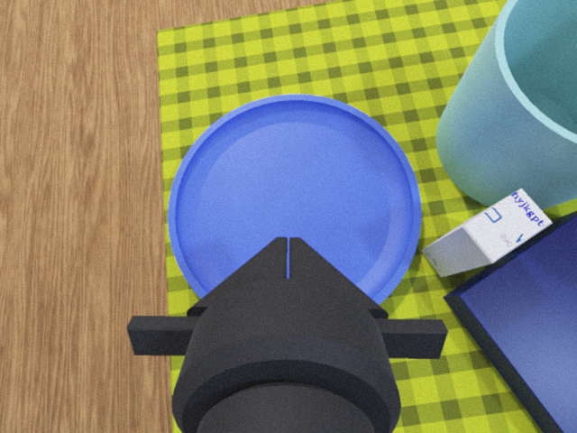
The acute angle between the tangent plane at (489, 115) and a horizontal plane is 89 deg.
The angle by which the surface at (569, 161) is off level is 89 deg.
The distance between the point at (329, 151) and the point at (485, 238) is 11.5 centimeters.
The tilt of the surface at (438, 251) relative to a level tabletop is 90 deg.
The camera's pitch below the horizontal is 74 deg.
